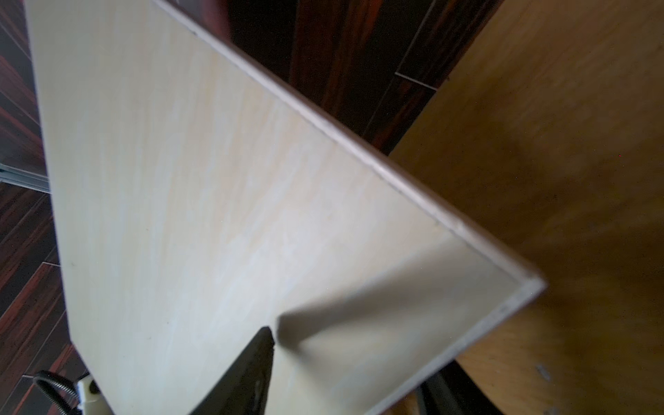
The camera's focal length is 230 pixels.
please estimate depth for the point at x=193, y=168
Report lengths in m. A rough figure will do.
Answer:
0.09 m
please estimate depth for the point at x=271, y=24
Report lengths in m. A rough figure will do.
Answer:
0.23 m
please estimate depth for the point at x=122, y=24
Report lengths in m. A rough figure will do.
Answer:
0.09 m
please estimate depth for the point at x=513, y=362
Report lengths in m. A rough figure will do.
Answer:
0.09 m
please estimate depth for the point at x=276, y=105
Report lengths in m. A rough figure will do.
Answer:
0.07 m
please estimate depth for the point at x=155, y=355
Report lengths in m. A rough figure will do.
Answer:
0.16 m
